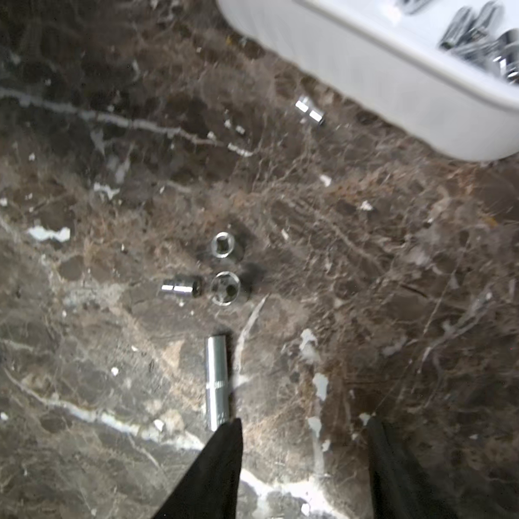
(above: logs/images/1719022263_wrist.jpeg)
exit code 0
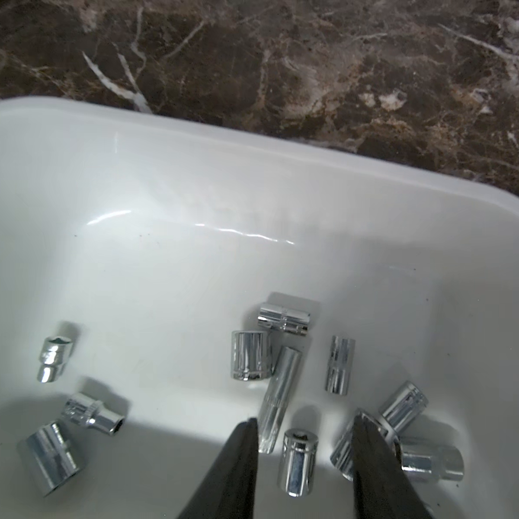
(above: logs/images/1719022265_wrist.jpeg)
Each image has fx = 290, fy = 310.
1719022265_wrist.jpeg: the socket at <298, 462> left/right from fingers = left 0.2cm
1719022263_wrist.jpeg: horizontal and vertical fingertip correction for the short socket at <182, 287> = left 6.8cm; up 0.4cm
